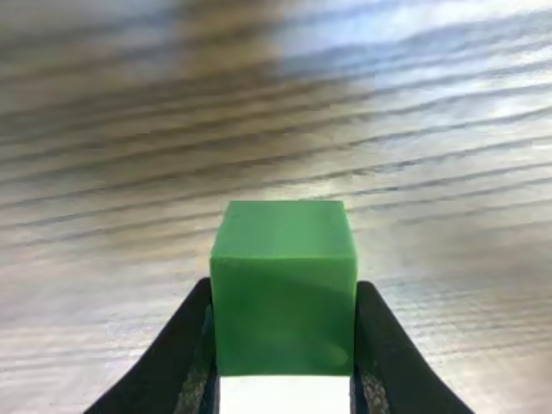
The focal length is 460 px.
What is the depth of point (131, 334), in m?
0.172
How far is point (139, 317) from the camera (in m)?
0.170
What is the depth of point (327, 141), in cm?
15.8
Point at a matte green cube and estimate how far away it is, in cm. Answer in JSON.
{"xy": [283, 257], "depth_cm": 8.0}
